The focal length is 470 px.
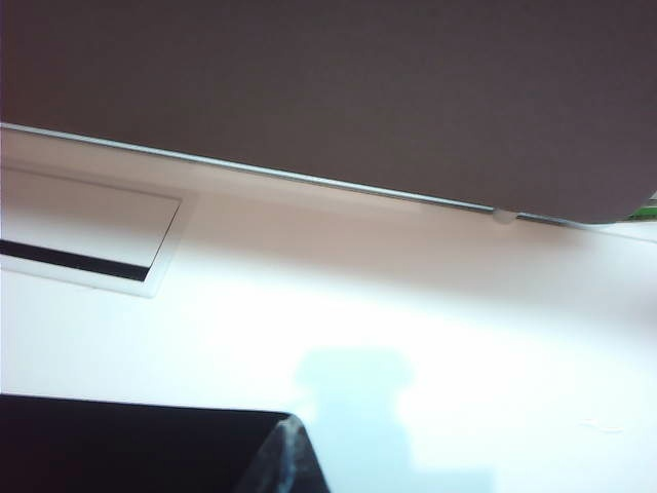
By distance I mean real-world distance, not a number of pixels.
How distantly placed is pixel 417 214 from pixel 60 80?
0.35 meters

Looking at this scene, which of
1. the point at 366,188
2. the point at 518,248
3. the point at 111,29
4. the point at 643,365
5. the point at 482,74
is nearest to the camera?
the point at 482,74

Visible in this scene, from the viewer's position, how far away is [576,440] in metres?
0.36

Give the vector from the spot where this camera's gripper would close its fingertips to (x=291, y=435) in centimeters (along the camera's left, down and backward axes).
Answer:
(2.4, 10.8, -25.9)

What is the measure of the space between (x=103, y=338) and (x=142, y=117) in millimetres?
202

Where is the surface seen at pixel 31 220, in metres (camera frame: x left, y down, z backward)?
(0.290, -0.024, -0.448)

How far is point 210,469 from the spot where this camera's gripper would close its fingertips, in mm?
287

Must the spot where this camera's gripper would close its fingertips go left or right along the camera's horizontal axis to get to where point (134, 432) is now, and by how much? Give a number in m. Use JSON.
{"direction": "left", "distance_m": 0.141}

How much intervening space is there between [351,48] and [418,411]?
0.28 meters

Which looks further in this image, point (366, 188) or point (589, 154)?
point (366, 188)

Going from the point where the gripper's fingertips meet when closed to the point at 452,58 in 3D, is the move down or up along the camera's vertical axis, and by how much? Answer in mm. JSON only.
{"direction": "up", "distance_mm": 166}

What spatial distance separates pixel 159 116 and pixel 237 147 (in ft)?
0.24

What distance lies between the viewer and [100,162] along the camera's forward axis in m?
0.49

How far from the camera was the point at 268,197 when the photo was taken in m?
0.47

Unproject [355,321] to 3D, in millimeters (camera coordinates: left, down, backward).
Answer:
(-19, 67, -406)

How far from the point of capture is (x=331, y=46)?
0.33m

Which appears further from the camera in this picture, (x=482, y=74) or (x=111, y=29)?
(x=111, y=29)

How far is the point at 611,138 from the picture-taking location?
1.166 feet

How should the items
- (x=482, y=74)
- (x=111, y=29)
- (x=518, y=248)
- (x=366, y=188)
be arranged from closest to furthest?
1. (x=482, y=74)
2. (x=111, y=29)
3. (x=518, y=248)
4. (x=366, y=188)

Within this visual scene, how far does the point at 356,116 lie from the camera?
385mm

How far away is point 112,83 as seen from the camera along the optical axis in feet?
1.33

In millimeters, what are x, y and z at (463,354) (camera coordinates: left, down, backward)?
(-108, 92, -393)

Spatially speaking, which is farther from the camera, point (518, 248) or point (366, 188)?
point (366, 188)

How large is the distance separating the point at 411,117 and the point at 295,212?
15.1 centimetres

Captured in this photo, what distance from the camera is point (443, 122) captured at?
37.3 cm

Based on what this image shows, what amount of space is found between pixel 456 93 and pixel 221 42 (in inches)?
7.02

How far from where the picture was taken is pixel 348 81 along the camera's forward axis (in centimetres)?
35.5
